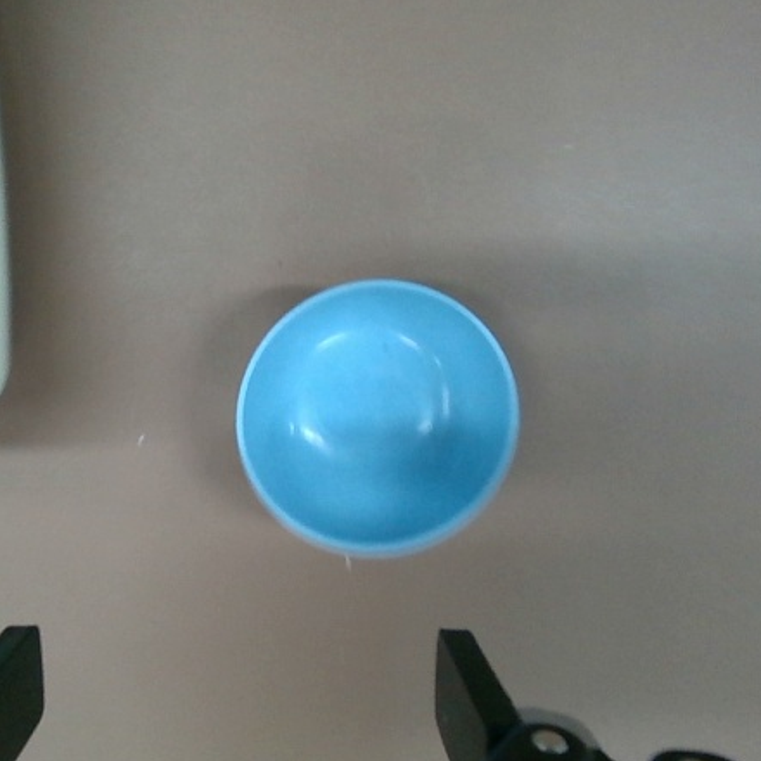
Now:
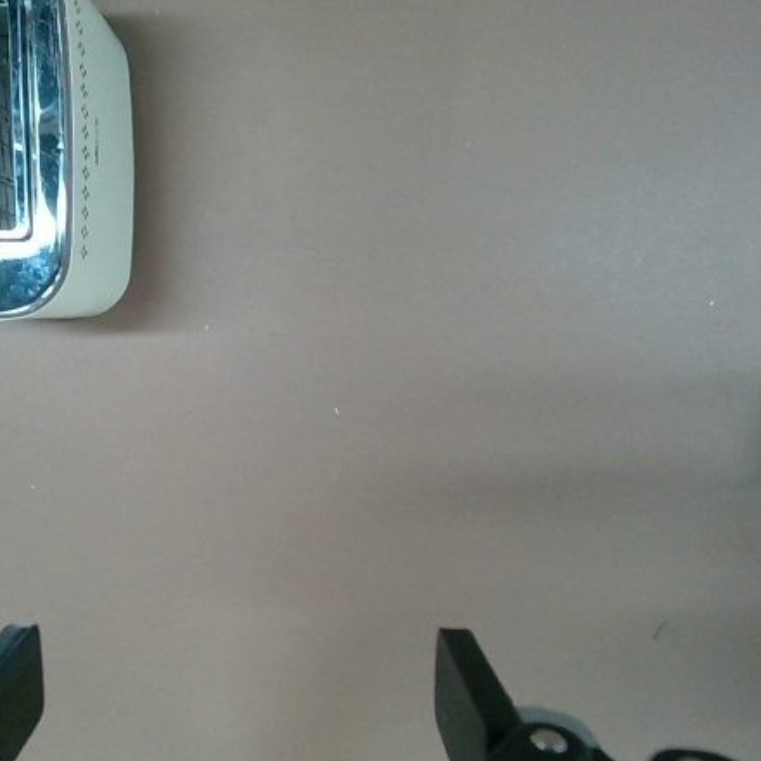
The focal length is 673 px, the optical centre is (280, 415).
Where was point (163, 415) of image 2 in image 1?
[75, 577]
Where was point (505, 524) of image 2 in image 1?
[602, 721]
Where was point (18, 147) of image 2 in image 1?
out of view
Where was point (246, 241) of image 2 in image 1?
[204, 300]
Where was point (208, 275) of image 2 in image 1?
[140, 357]
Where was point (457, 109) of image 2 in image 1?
[567, 77]
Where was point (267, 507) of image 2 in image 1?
[243, 707]
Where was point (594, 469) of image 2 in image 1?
[739, 643]
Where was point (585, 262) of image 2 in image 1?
[755, 335]
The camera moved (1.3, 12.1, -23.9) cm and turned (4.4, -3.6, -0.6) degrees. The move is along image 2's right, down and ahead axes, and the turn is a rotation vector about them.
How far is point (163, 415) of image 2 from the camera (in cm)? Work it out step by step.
In image 1: (75, 577)
Lens distortion: small
Corrected for the turn = (75, 577) rotated by (-4.4, 3.6, 0.6) degrees = (115, 628)
Disparity in y = 628 - 415 = 213 px
Pixels from centre = 628 - 415 = 213 px
Depth = (focal length × move down - pixels from centre × move ahead) / disparity = (673 × 12.1 - 213 × (-23.9)) / 213 = (8143.3 - (-5090.7)) / 213 = 13234 / 213 = 62.1 cm
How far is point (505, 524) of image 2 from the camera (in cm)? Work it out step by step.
In image 1: (602, 721)
Lens distortion: small
Corrected for the turn = (602, 721) rotated by (-4.4, 3.6, 0.6) degrees = (666, 801)
Disparity in y = 801 - 524 = 277 px
Pixels from centre = 801 - 415 = 386 px
Depth = (focal length × move down - pixels from centre × move ahead) / disparity = (673 × 12.1 - 386 × (-23.9)) / 277 = (8143.3 - (-9225.4)) / 277 = 17368.7 / 277 = 62.7 cm
